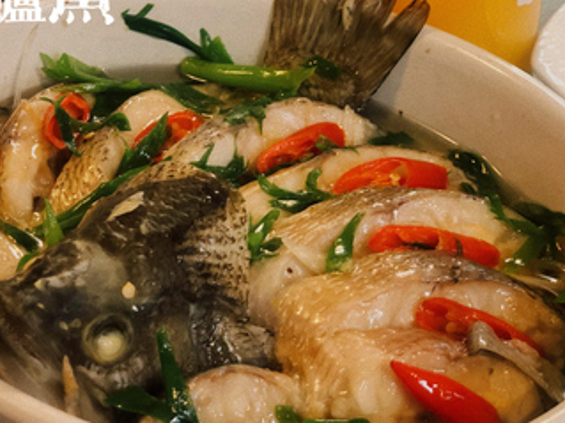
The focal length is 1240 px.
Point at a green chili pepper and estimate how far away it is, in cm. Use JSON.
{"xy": [245, 75], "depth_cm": 56.4}
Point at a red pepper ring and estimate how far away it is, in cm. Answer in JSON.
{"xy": [434, 243], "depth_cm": 48.5}
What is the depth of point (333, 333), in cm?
44.7
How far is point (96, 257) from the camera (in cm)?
42.7
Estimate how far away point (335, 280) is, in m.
0.465
